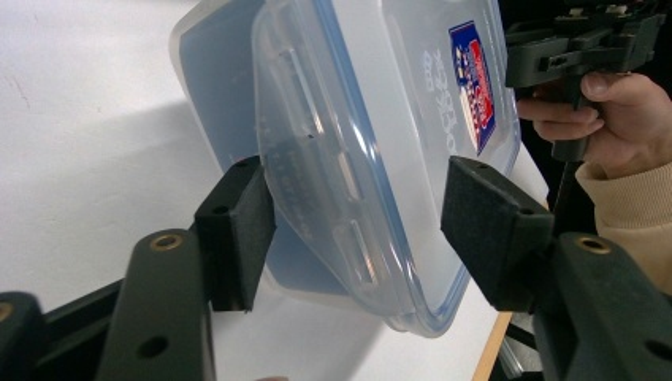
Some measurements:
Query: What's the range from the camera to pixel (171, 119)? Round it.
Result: 15 centimeters
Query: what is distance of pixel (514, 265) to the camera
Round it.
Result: 8 centimeters
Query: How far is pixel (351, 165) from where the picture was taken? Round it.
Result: 9 centimeters
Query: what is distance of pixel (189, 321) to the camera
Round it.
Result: 5 centimeters
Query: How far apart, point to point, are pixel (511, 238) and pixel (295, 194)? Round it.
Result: 5 centimeters
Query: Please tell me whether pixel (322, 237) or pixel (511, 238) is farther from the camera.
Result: pixel (322, 237)
